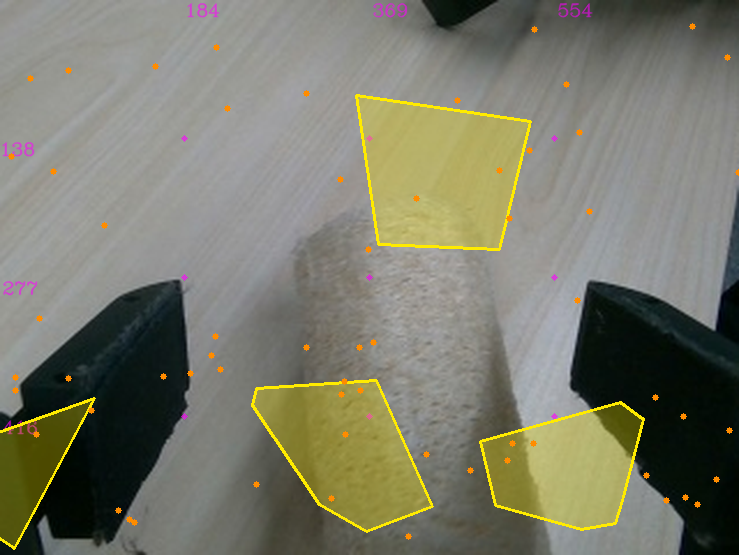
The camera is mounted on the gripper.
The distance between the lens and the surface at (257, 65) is 19.6 centimetres.
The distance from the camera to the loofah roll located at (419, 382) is 10.0 centimetres.
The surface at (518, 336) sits 16.3 centimetres from the camera.
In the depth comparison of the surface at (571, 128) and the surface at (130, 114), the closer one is the surface at (130, 114).
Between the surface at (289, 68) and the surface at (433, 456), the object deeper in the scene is the surface at (289, 68).
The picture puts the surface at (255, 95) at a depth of 18.9 centimetres.
